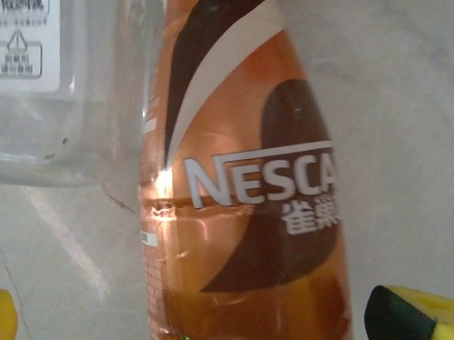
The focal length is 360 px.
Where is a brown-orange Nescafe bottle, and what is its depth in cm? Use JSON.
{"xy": [244, 227], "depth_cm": 8.1}
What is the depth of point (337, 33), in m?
0.127
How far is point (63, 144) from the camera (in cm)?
8.8
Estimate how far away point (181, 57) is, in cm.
8.9
